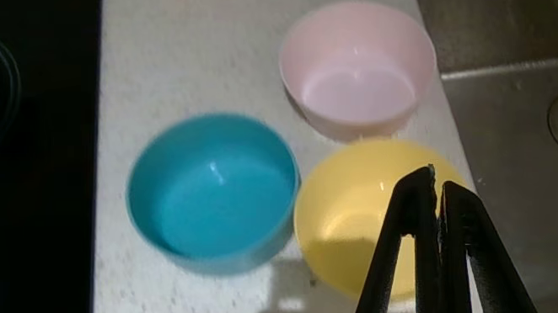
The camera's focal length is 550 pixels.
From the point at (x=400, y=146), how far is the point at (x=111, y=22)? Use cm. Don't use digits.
Twenty-nine centimetres
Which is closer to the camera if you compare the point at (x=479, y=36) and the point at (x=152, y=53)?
The point at (x=152, y=53)
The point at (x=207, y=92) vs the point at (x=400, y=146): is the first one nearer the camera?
No
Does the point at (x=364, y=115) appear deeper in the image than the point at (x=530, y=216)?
No
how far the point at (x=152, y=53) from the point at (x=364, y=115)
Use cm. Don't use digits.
Nineteen centimetres
